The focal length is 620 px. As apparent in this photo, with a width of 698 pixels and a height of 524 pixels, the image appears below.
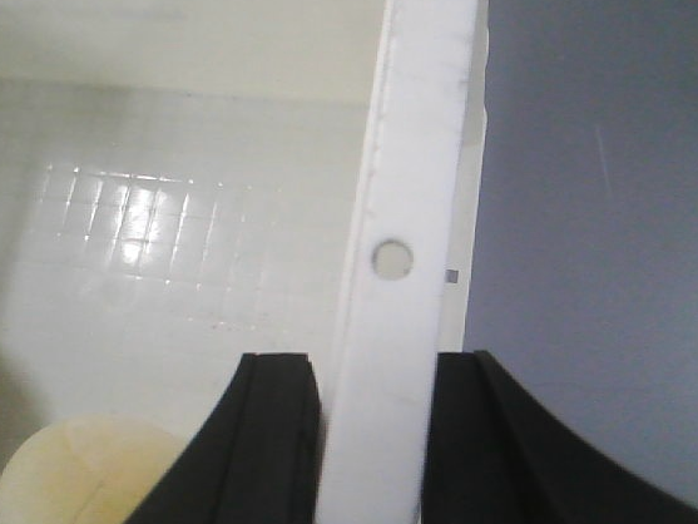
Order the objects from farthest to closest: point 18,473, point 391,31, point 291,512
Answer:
point 18,473 → point 391,31 → point 291,512

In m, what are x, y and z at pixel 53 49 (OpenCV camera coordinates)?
(-0.171, -0.123, 0.360)

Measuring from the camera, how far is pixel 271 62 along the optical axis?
0.326m

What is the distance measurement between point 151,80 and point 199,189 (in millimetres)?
79

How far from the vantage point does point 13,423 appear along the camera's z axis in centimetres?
35.3

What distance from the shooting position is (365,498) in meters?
0.083

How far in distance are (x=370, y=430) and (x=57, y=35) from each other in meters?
0.343

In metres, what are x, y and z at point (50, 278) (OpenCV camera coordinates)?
(-0.170, 0.009, 0.362)

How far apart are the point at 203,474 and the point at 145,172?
1.000 feet

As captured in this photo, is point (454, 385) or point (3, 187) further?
point (3, 187)

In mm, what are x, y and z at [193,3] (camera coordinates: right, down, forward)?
(-73, -121, 288)

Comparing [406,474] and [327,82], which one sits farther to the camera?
[327,82]

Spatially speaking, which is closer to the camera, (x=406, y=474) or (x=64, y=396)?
(x=406, y=474)

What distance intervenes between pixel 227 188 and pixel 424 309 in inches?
10.97

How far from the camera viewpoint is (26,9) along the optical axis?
0.325 meters

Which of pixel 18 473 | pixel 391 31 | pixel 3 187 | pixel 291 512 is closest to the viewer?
pixel 291 512

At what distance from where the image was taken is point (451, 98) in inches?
3.68

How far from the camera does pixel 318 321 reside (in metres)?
0.352

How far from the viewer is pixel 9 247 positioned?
38.4 cm

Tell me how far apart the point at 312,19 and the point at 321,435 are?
231 millimetres

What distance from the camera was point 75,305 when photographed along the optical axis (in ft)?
1.148

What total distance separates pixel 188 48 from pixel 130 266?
123 mm

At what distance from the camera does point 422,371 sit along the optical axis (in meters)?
0.085
